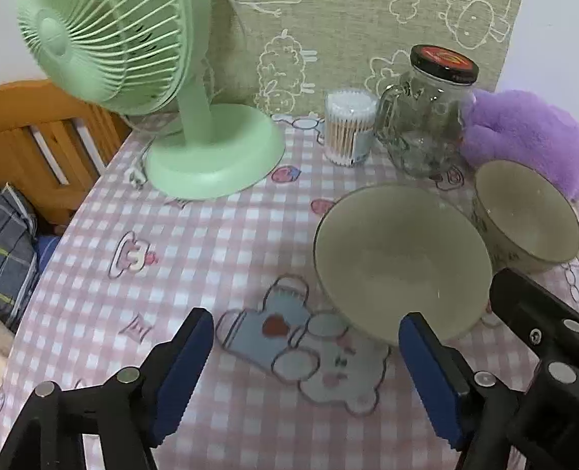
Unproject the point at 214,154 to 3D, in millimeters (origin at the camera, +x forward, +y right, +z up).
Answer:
(331, -83, 89)

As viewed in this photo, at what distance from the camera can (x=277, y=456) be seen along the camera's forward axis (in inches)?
6.93

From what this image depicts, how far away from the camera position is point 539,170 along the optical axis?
28.2 cm

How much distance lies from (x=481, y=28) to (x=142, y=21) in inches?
14.20

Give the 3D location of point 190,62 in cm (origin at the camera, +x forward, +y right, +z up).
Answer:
(17.7, -6.7, 11.4)

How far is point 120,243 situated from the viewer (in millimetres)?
286

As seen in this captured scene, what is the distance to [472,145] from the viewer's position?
0.311 m

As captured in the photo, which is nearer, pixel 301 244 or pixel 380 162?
pixel 301 244

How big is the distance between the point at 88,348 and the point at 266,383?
160 millimetres

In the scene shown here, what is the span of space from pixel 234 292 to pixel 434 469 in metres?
0.214

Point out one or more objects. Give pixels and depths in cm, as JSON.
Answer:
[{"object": "cotton swab tub", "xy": [350, 126], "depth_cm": 30.4}, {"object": "smaller bowl", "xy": [527, 217], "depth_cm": 25.0}, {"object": "green desk fan", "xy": [119, 44], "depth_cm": 14.6}, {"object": "larger bowl", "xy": [403, 263], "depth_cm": 23.5}, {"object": "pink checked table", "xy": [210, 263], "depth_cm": 27.3}]

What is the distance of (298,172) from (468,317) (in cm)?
23.4

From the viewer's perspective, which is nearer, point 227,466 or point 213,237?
point 227,466

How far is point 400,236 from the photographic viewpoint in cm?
23.2

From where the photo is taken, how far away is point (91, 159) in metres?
0.540

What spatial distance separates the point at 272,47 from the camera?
13.45 inches

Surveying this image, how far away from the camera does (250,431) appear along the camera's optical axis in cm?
18.7

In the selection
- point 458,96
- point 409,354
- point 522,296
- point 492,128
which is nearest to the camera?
point 522,296
